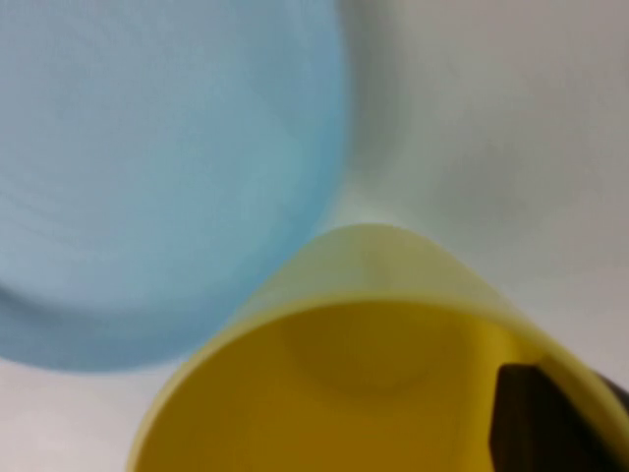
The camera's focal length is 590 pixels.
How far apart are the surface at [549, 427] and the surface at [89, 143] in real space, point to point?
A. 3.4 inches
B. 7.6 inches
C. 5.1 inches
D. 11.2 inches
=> B.
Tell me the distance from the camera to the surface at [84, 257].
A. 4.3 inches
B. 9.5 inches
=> B.
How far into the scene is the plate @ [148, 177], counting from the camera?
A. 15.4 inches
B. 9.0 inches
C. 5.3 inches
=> B.
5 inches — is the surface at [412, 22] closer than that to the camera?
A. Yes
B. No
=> B.
